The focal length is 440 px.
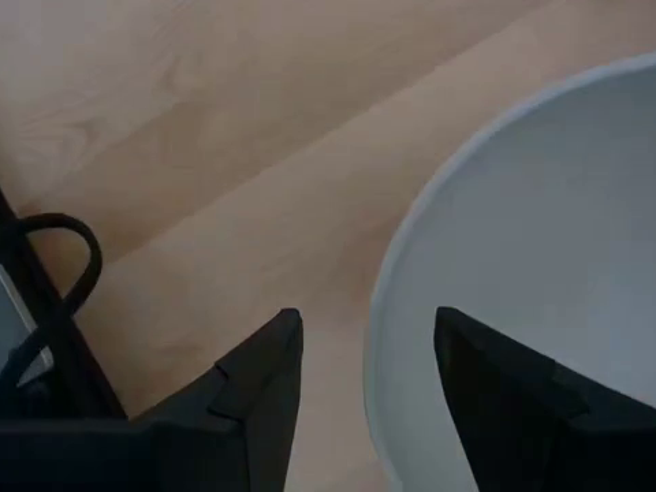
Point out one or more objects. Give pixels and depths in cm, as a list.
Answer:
- tabletop (148, 163): 19.3 cm
- white bowl (599, 260): 16.7 cm

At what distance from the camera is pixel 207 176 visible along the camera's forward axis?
0.624 feet

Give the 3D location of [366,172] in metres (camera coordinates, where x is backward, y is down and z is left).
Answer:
(-0.182, -0.030, -0.016)

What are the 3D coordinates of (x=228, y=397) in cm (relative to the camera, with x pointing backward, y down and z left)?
(-6.2, 2.1, 1.4)

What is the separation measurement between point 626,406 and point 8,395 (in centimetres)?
21.0

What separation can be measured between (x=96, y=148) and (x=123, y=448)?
0.192 m

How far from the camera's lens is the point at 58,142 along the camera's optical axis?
0.198 m

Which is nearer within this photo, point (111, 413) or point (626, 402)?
point (626, 402)

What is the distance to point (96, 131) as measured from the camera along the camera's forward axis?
19.5cm

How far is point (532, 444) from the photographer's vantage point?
0.064 m

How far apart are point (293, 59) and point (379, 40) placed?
0.117ft

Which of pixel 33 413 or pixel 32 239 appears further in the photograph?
pixel 32 239

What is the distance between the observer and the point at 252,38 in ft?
0.602

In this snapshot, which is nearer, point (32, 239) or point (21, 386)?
point (21, 386)

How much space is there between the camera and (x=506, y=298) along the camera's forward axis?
16.9 cm

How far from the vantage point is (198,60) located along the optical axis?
0.187 meters

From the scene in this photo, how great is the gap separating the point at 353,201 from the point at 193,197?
0.069 m

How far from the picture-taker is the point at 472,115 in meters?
0.175
